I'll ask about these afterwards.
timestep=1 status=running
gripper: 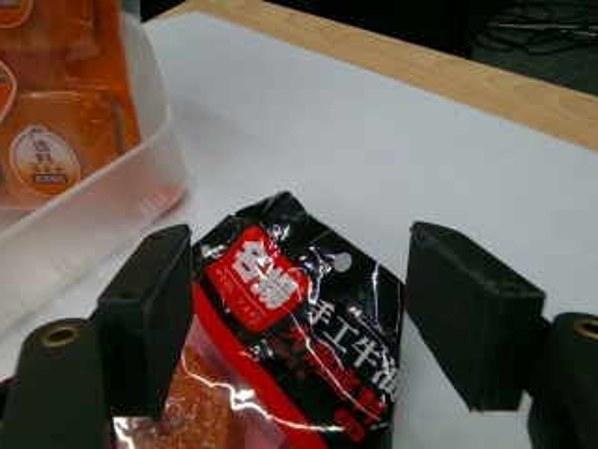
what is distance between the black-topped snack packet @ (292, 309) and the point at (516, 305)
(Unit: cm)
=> 9.9 centimetres.
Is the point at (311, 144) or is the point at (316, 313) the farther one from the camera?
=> The point at (311, 144).
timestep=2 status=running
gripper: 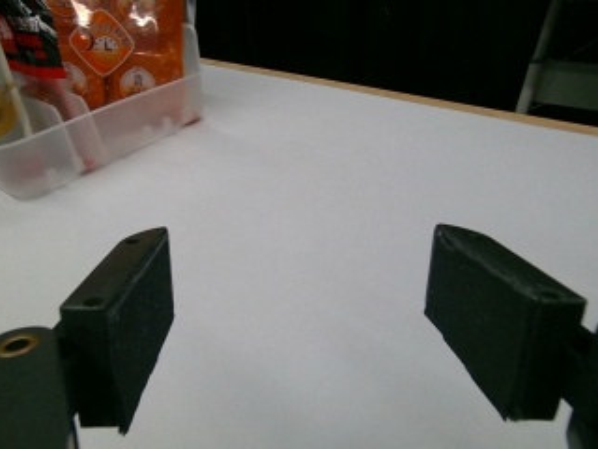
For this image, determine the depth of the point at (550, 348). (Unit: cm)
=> 7.2 centimetres.
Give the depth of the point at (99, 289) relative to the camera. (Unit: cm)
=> 6.9 centimetres.
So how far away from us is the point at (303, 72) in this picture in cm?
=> 176.6 centimetres.
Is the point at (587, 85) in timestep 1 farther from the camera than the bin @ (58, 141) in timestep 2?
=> Yes.
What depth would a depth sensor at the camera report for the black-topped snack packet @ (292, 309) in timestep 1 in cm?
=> 15.9 centimetres.
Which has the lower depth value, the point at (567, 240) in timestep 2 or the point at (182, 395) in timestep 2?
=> The point at (182, 395) in timestep 2.
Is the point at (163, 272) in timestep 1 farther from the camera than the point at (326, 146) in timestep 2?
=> No.
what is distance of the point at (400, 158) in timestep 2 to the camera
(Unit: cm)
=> 35.6 centimetres.
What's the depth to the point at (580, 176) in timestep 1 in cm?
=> 20.7 centimetres.
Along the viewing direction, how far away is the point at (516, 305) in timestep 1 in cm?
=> 7.1 centimetres.
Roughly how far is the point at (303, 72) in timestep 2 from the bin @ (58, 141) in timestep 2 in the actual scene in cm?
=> 158.2 centimetres.
